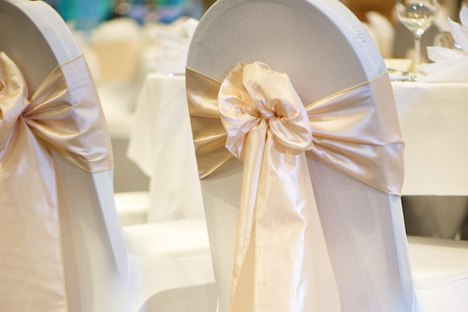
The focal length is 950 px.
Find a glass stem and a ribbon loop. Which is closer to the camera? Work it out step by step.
Glass stem: pixel (417, 51), depth ≈ 254.0 cm
Ribbon loop: pixel (261, 105), depth ≈ 186.0 cm
Depths: 186.0 < 254.0
Closer to the camera: ribbon loop
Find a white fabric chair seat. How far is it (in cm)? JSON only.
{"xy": [168, 239], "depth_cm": 241.3}
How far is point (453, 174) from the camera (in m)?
2.110
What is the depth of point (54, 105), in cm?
208.8
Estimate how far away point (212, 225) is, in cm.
208.0
